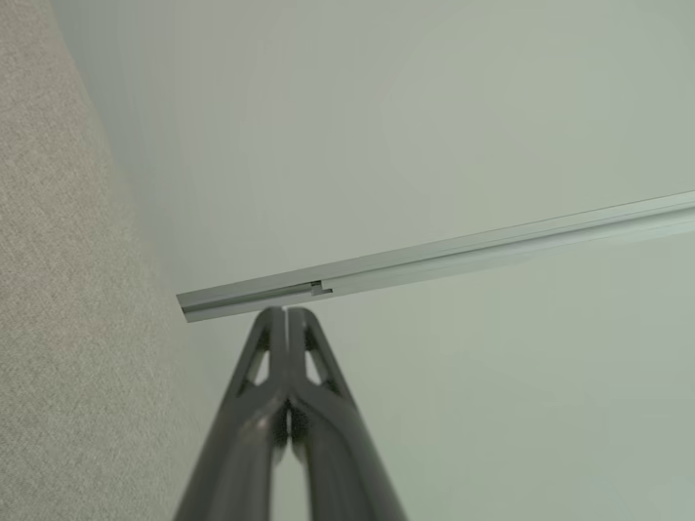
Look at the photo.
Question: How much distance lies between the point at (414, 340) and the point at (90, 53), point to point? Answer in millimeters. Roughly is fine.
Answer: About 662 millimetres.

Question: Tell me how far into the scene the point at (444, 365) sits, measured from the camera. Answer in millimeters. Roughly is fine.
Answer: About 898 millimetres.

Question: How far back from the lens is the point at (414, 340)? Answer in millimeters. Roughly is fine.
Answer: About 864 millimetres.

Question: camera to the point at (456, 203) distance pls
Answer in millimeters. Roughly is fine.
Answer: About 737 millimetres.

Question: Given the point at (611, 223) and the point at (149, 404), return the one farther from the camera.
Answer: The point at (611, 223).

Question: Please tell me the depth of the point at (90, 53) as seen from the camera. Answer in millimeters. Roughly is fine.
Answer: About 579 millimetres.

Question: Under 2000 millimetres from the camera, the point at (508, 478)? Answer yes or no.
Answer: Yes.

